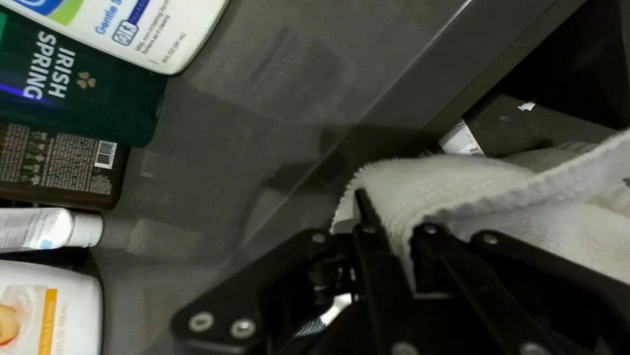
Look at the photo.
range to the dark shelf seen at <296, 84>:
17.9 centimeters
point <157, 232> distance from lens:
24.7 centimeters
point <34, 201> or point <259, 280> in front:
point <259, 280>
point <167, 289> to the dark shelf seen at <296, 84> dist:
14.7 centimeters
